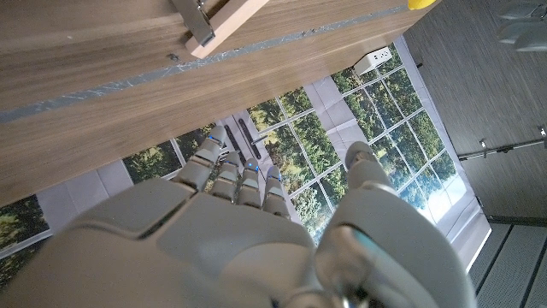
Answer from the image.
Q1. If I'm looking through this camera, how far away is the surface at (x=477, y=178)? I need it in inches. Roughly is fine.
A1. Looks like 64in.

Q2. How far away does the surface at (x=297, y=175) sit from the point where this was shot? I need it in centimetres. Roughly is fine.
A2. I'd estimate 59cm.

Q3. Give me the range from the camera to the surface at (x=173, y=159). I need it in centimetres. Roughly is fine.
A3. The surface at (x=173, y=159) sits about 48cm away.

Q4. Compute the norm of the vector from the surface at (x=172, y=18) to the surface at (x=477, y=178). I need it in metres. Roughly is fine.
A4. Close to 2.32m.

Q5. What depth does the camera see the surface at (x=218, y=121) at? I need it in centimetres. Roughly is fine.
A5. Roughly 54cm from the viewpoint.

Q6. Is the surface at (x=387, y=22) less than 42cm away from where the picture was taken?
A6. No.

